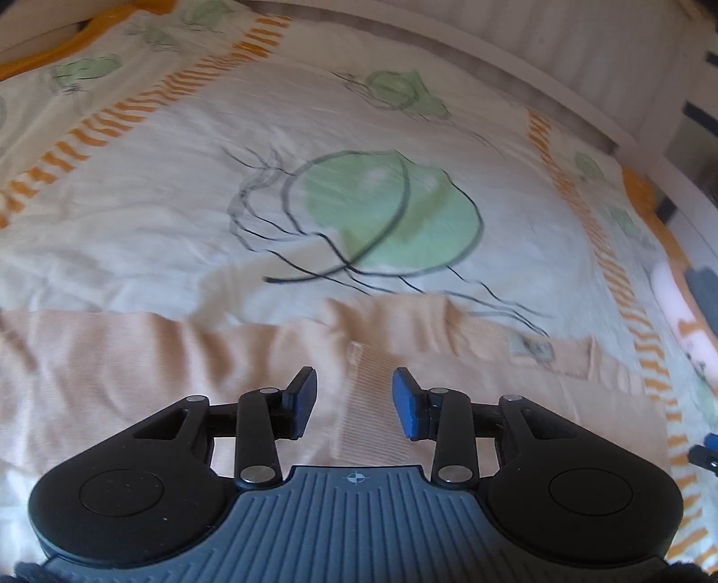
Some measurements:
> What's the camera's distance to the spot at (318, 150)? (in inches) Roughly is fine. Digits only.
17
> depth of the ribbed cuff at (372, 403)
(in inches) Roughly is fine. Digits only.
8
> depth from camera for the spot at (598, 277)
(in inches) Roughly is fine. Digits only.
17
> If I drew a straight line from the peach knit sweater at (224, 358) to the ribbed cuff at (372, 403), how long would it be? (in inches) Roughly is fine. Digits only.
4
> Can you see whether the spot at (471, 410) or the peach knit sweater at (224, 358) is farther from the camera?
peach knit sweater at (224, 358)
